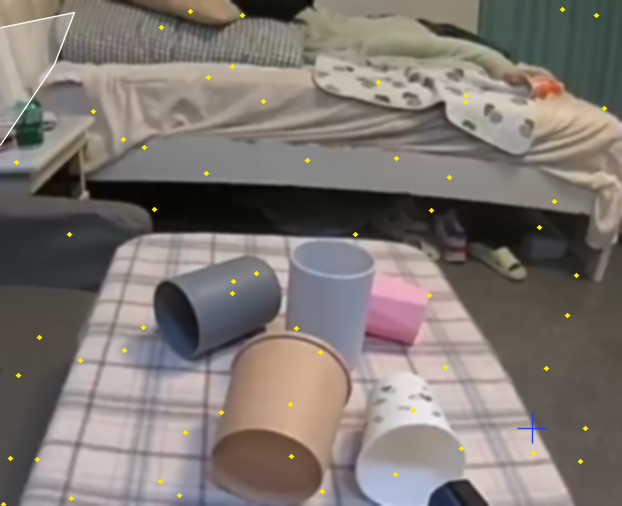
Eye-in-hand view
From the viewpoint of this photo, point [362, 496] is 0.37 meters away.
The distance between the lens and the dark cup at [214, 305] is 0.48 meters.
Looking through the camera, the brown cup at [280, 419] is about 0.33 meters away.
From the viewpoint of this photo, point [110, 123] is 1.61 meters away.
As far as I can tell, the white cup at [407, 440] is 0.35 meters from the camera.
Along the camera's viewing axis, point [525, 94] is 1.80 meters out.
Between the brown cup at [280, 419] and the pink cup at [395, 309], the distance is 0.23 meters.
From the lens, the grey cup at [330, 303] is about 0.45 meters away.
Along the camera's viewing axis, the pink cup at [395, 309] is 0.53 meters out.
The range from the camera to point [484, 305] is 1.72 meters.
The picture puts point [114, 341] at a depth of 0.50 meters.
